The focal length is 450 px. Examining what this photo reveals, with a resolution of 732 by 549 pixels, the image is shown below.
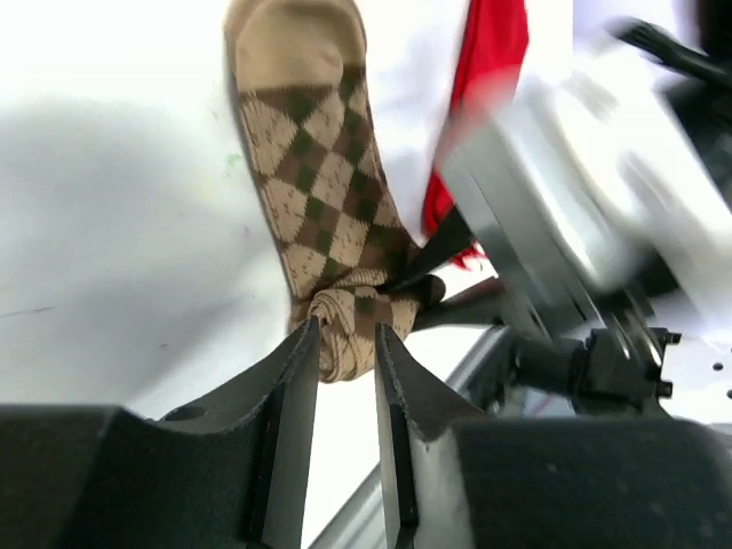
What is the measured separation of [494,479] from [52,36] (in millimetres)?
167

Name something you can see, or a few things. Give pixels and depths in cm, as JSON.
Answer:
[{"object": "sock", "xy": [315, 148], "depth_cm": 21.1}, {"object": "roll", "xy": [349, 327], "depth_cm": 20.9}]

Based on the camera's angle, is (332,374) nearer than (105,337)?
No

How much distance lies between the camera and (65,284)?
0.466 ft

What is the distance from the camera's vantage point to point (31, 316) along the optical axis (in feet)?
0.45

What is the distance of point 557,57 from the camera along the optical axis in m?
0.50

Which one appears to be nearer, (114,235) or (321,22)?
(114,235)

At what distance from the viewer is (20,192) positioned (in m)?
0.13

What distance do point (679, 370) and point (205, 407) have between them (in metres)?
0.39

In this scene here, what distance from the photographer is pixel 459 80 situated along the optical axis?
1.058 feet

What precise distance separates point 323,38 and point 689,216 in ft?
0.56

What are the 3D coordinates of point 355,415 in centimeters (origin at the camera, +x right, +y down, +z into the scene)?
(-0.6, 8.5, 27.6)

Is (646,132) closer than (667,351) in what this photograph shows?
Yes

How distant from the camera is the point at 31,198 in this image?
13.2 centimetres

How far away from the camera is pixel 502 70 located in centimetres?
35.9

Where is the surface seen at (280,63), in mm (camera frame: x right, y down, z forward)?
(-35, -91, 189)

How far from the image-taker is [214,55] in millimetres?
174

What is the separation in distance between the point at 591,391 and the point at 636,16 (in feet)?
1.45
